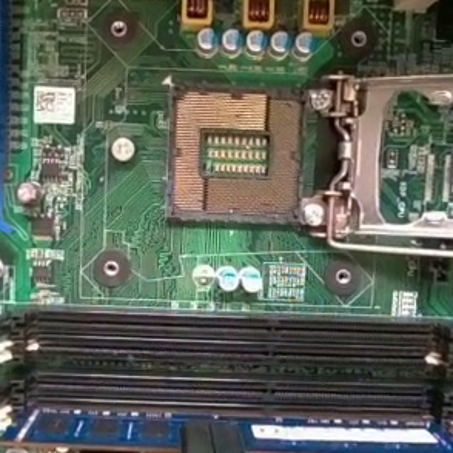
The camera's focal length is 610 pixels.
grip width for the processor socket near x=234, y=153 - 4.1 cm.
